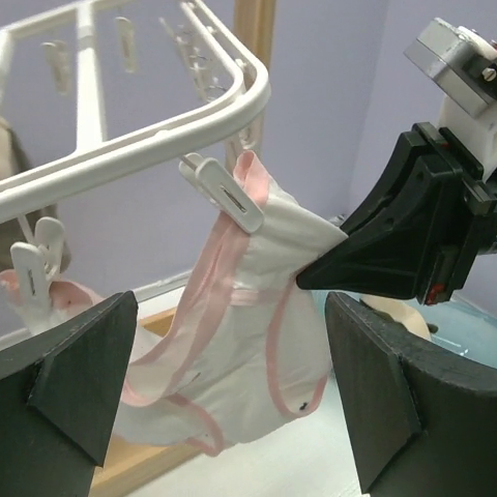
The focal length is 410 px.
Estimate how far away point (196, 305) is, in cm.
24.8
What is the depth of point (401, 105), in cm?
89.4
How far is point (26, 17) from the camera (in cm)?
50.5
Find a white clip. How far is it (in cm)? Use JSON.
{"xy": [207, 175], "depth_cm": 19.6}
